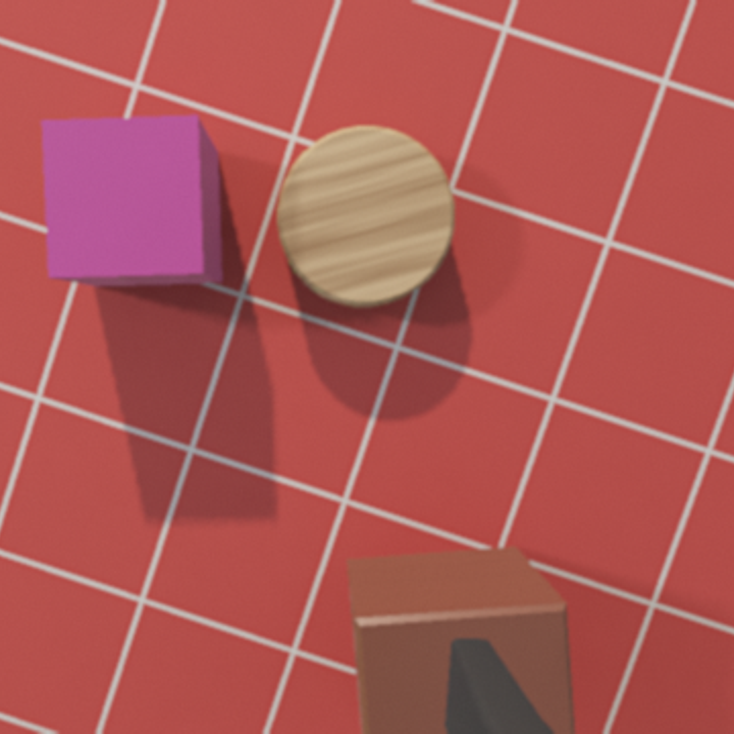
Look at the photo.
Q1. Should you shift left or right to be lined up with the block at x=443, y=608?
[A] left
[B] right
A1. [B] right

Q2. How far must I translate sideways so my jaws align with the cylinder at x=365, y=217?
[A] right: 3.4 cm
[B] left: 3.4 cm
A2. [A] right: 3.4 cm

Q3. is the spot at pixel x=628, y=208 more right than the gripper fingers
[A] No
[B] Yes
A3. [B] Yes

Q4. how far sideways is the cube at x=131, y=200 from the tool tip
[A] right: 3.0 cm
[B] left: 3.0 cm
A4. [B] left: 3.0 cm

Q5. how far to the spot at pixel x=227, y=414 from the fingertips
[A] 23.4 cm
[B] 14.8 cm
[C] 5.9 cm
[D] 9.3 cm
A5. [B] 14.8 cm

